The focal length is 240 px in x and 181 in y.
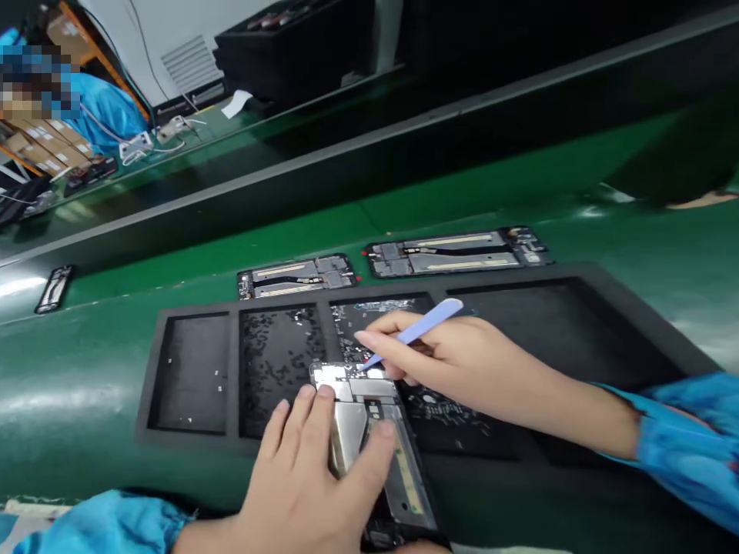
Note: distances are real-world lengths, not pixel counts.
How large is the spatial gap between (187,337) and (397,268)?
1.041 feet

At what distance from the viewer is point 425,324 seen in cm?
22.7

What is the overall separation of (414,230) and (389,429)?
12.77 inches

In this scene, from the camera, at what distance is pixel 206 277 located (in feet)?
1.196

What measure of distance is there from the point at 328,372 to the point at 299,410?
2.23 inches

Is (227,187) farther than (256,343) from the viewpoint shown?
Yes

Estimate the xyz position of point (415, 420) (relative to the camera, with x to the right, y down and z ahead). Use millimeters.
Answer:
(38, 178, 281)

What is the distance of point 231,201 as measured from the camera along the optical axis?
767 mm

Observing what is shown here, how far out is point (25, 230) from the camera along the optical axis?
47.7 centimetres

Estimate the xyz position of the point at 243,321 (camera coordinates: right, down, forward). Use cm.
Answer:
(-15.3, 8.2, 30.8)

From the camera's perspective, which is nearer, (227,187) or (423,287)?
(423,287)

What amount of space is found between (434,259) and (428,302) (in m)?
0.086

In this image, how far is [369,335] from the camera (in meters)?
0.230

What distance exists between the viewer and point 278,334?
30.8cm

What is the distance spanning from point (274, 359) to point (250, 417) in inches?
3.43

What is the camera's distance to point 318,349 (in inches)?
12.02

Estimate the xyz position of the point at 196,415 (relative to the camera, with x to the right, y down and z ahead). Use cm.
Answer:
(-18.3, 22.4, 23.7)

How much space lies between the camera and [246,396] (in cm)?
25.9

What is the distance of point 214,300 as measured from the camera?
0.329 meters

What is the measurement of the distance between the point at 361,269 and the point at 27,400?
627 mm
